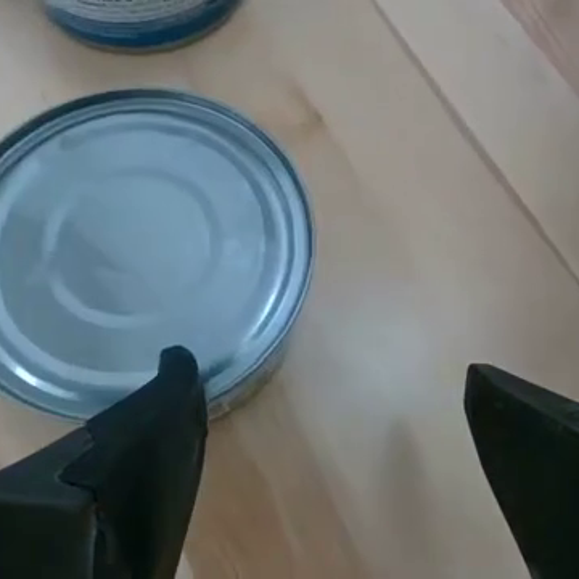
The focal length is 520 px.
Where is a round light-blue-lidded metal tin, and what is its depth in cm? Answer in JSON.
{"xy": [123, 24], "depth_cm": 17.1}
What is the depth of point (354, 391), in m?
0.137
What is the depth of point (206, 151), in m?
0.130
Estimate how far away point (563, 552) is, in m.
0.074
